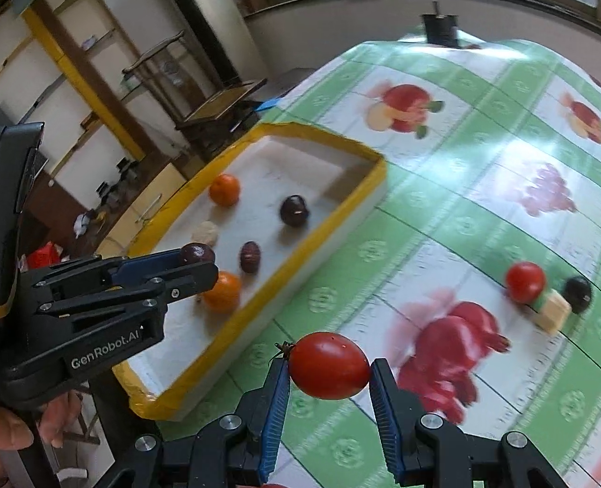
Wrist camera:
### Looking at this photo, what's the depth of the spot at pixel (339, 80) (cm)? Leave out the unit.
36.1

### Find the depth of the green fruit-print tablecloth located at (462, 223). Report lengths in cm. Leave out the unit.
21.9

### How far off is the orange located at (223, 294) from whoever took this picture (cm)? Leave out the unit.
23.1

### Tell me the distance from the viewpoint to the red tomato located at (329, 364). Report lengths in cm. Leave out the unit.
10.3

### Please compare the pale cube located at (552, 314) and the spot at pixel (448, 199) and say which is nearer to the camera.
pale cube located at (552, 314)

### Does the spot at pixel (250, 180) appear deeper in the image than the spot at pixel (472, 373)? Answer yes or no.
yes

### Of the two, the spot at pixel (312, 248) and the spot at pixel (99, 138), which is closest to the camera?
spot at pixel (312, 248)

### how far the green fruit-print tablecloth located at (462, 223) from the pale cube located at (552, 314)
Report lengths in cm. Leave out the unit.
11.1

